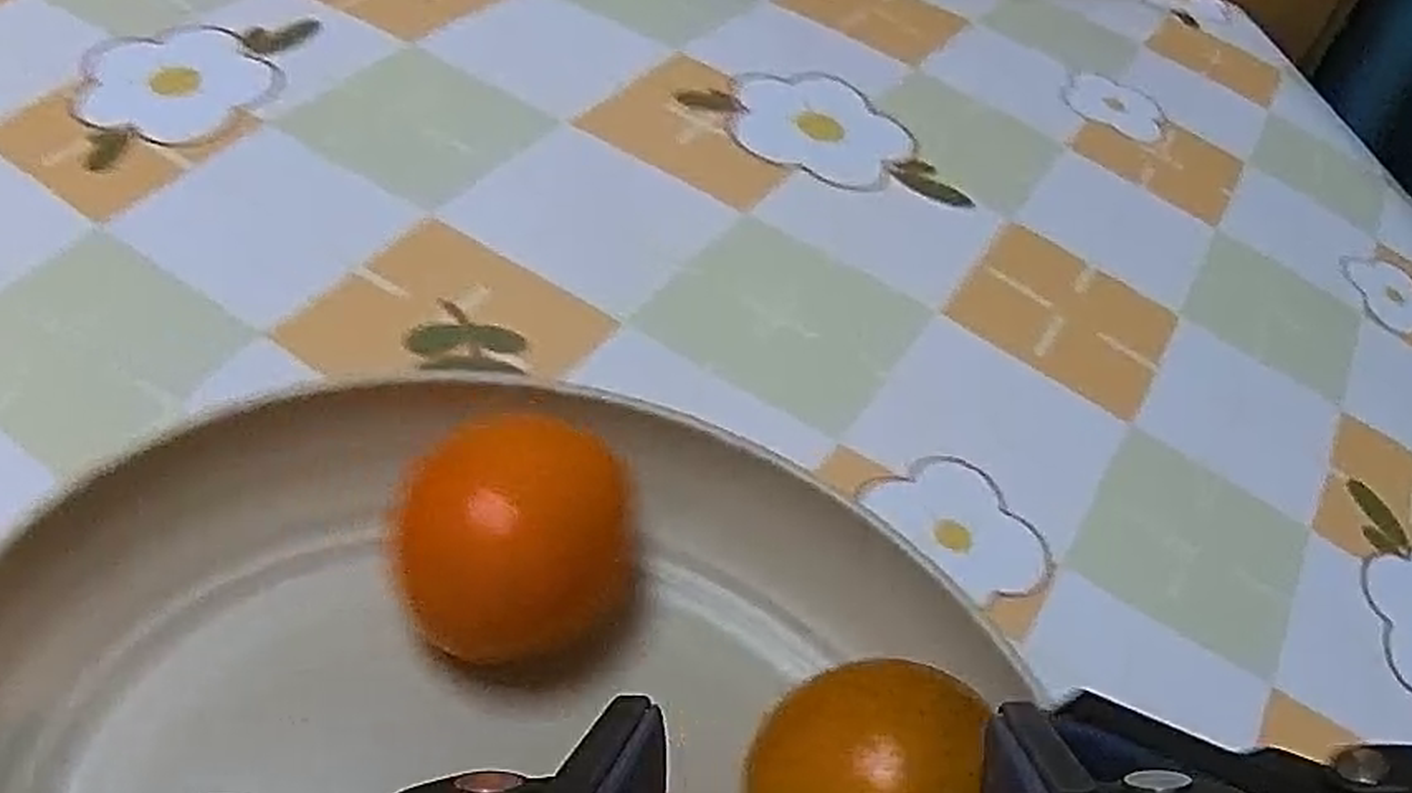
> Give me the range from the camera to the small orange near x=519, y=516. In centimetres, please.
18.6 centimetres
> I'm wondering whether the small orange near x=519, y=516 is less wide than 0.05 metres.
yes
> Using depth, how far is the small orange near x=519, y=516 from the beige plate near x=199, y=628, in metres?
0.059 metres
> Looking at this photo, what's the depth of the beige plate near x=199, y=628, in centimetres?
18.4 centimetres
